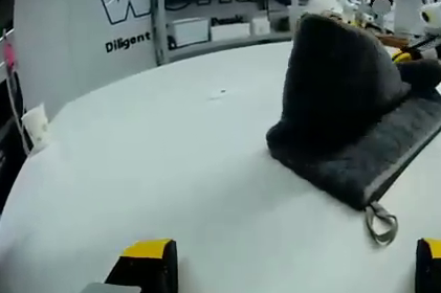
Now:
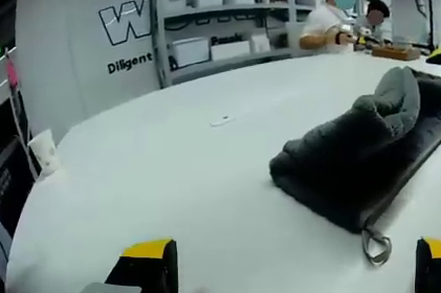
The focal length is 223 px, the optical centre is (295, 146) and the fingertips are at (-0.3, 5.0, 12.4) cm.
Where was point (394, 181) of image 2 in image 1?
[397, 159]
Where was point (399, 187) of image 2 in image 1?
[403, 166]
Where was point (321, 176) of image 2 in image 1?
[322, 148]
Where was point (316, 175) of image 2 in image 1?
[315, 145]
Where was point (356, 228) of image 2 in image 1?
[360, 205]
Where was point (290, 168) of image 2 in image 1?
[288, 138]
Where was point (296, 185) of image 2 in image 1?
[295, 157]
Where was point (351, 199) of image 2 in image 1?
[353, 173]
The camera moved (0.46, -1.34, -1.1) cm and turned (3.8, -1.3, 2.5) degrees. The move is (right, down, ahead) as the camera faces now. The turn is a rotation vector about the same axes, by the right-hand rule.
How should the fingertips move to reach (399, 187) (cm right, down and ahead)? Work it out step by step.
Same point in image 1: (403, 166)
Lens distortion: large, but it mostly cancels out here
With the camera's turn undone = (403, 166) rotated by (-3.8, 1.3, -2.5) degrees = (411, 176)
Shift in x = 411 − 399 = 12 px
Pixels from centre = 411 − 295 = 116 px
Depth = (focal length × move right − pixels from centre × move ahead) / shift = (223 × 0.46 − 116 × (-1.1)) / 12 = (102.58 − (-127.6)) / 12 = 230.18 / 12 = 19.2 cm
Right of the camera ≈ 9.8 cm
Down from the camera ≈ 4.0 cm
From the fingertips = (right, down, depth) − fingertips = (9.8, 4.0, 19.2) − (-0.3, 5.0, 12.4) = (10.1, -1.0, 6.8) cm
Between the fingers? no
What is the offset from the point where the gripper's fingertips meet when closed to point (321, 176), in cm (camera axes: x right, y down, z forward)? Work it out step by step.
Same point in image 1: (322, 148)
Lens distortion: small
With the camera's turn undone = (322, 148) rotated by (-3.8, 1.3, -2.5) degrees = (328, 162)
Shift in y = 162 − 176 = -14 px
Pixels from centre = 162 − 146 = 16 px
Depth = (focal length × move down − pixels from centre × move ahead) / shift = (223 × (-1.34) − 16 × (-1.1)) / (-14) = (-298.82 − (-17.6)) / (-14) = -281.22 / (-14) = 20.1 cm
Right of the camera = (x − centre x) × depth / focal length = (321 − 295) × 20.1 / 223 = 2.3 cm
Down from the camera = (y − centre y) × depth / focal length = (176 − 146) × 20.1 / 223 = 2.7 cm
From the fingertips = (right, down, depth) − fingertips = (2.3, 2.7, 20.1) − (-0.3, 5.0, 12.4) = (2.6, -2.3, 7.7) cm
Between the fingers? no
